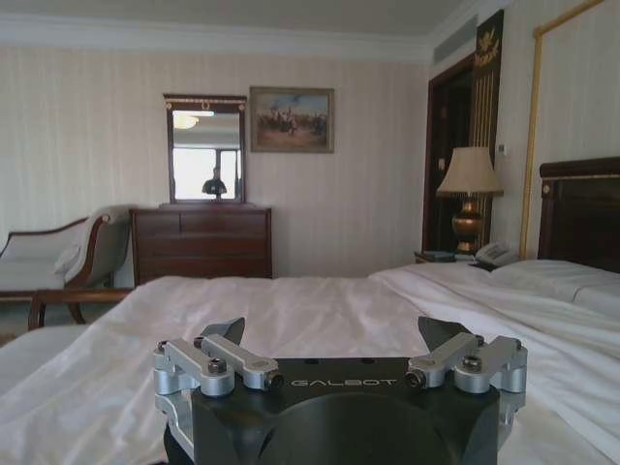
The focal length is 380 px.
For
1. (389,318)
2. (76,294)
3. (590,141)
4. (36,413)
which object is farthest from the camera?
(590,141)

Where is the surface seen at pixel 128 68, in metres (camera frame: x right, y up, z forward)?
(-1.615, 1.489, 3.343)

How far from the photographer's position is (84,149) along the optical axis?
3.38m

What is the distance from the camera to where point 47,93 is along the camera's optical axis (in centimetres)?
328.1

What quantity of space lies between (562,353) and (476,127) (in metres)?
2.40

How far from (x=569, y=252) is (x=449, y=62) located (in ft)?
6.79

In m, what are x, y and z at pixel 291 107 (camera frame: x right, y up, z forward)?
(-0.192, 1.217, 3.568)

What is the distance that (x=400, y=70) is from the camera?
366.9 cm

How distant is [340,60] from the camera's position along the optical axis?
3585 mm

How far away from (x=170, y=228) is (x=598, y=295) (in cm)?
281.6

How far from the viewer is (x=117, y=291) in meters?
1.72

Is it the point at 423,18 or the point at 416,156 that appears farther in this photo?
the point at 416,156

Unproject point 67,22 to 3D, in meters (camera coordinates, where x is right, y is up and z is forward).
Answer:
(-2.065, 1.813, 3.207)

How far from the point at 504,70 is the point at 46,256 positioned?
3889 millimetres

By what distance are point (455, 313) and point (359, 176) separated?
2712mm

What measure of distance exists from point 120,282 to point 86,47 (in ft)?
6.78

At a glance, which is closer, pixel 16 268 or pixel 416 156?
pixel 16 268

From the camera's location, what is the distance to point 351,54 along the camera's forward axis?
11.775ft

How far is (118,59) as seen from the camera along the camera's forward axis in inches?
130.85

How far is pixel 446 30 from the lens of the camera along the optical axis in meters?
3.30

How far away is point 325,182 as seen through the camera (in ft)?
12.15

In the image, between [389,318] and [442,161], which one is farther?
[442,161]

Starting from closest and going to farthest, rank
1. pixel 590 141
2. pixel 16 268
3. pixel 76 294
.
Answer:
pixel 76 294, pixel 590 141, pixel 16 268
